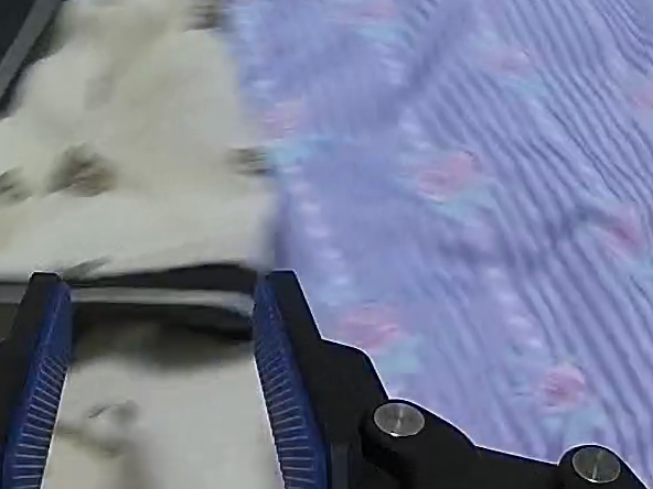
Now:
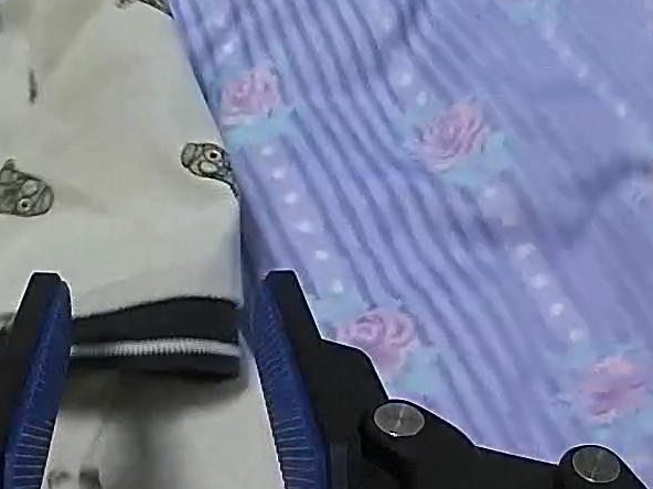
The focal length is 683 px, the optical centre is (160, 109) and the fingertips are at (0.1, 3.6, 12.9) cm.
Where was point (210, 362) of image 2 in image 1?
[238, 322]
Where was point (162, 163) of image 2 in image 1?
[208, 162]
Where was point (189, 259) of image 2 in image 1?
[226, 238]
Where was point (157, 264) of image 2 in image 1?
[196, 241]
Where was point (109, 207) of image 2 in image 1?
[156, 195]
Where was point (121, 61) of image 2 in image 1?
[181, 77]
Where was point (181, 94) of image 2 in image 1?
[230, 109]
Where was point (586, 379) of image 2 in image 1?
[540, 378]
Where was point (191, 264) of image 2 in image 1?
[228, 242]
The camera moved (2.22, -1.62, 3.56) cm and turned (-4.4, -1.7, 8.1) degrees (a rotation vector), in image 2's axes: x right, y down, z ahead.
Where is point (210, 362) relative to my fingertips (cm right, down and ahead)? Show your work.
Same point in image 1: (238, 322)
Lens distortion: small
Without the rotation = (238, 322) rotated by (4.4, 1.7, -8.1) degrees = (282, 252)
Shift in y = 252 - 362 = -110 px
Pixels from centre = 252 - 109 = 143 px
Depth = (focal length * move down - pixels from centre * move ahead) / shift = (683 * (-1.62) - 143 * 3.56) / (-110) = (-1106.46 - 509.08) / (-110) = -1615.54 / (-110) = 14.7 cm
Right of the camera: about 1.1 cm
Down from the camera: about 5.8 cm
Offset = (right, down, depth) - fingertips = (1.1, 5.8, 14.7) - (0.1, 3.6, 12.9) = (1.0, 2.2, 1.8) cm
Would closing now pinch that exact spot? no
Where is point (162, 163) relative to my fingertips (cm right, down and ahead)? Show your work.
Same point in image 1: (208, 162)
Lens distortion: small
Without the rotation = (208, 162) rotated by (4.4, 1.7, -8.1) degrees = (232, 101)
Shift in x = 232 - 162 = 70 px
Pixels from centre = 232 - 160 = 72 px
Depth = (focal length * move right - pixels from centre * move ahead) / shift = (683 * 2.22 - 72 * 3.56) / 70 = (1516.26 - 256.32) / 70 = 1259.94 / 70 = 18.0 cm
Right of the camera = (x - centre x) * depth / focal length = (162 - 160) * 18.0 / 683 = 0.1 cm
Down from the camera = (y - centre y) * depth / focal length = (163 - 109) * 18.0 / 683 = 1.4 cm
Offset = (right, down, depth) - fingertips = (0.1, 1.4, 18.0) - (0.1, 3.6, 12.9) = (0.0, -2.2, 5.1) cm
Would closing now pinch that exact spot? no
